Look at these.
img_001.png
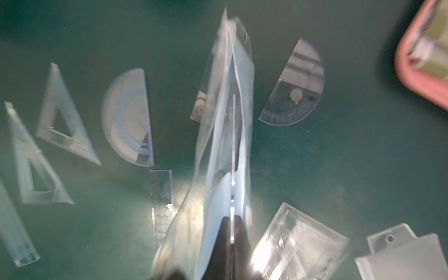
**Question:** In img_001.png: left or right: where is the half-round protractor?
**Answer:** left

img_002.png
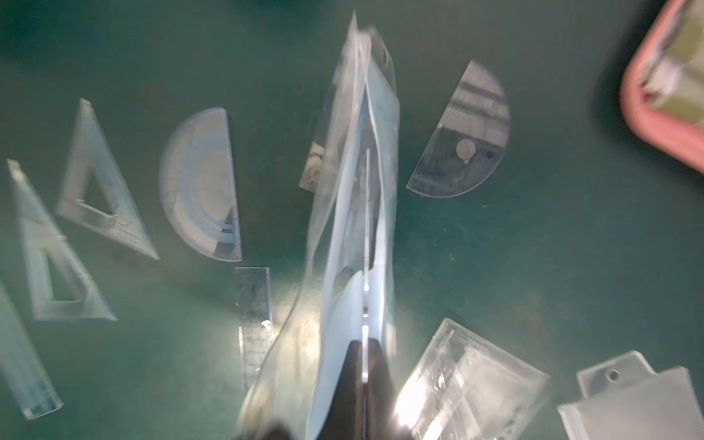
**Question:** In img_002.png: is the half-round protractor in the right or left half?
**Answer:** left

